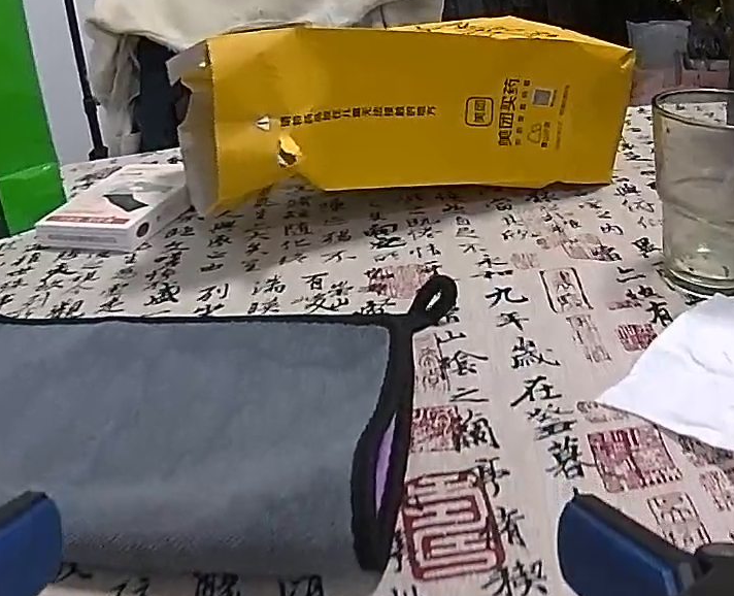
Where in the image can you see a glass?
[719, 196]

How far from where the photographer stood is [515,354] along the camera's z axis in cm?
37.7

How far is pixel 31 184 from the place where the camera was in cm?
60.1

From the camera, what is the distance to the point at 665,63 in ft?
11.218

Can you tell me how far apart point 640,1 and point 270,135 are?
11.452 feet

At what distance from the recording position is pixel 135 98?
4.664ft

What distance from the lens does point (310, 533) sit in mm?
248

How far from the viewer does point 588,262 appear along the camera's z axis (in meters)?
0.458

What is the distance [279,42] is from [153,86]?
41.78 inches

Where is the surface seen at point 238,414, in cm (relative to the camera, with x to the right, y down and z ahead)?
(-5.6, 5.1, 33.1)

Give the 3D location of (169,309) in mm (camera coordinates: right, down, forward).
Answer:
(-120, 7, 455)

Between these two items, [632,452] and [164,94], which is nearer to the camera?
[632,452]

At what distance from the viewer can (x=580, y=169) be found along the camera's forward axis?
554 mm

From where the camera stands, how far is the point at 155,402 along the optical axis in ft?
1.134

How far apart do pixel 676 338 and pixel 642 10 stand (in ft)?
11.689

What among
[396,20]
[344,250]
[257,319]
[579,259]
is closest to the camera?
[257,319]

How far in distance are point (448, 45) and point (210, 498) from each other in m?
0.340

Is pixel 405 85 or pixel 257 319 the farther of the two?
pixel 405 85
